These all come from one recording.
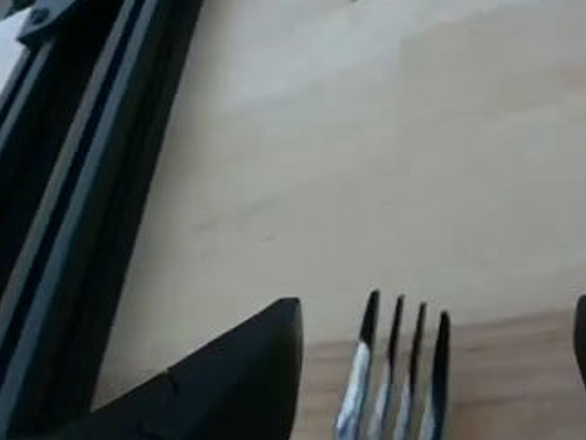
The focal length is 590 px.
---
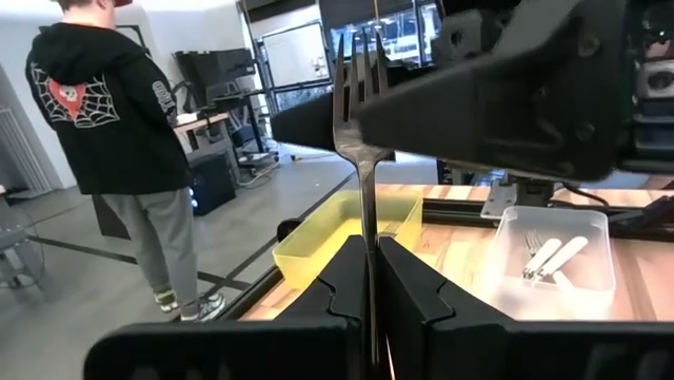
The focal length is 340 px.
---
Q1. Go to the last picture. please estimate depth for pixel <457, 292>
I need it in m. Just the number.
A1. 0.069

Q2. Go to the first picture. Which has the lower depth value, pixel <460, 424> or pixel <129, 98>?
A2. pixel <460, 424>

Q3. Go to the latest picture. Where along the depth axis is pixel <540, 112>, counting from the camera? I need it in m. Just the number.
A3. 0.112

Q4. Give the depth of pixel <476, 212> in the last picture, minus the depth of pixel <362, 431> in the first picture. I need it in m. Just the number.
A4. 0.520

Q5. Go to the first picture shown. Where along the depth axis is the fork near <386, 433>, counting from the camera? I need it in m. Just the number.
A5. 0.110

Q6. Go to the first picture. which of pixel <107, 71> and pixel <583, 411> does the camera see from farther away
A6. pixel <107, 71>

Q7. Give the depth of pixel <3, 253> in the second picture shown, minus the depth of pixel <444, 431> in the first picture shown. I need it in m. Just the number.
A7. 2.499

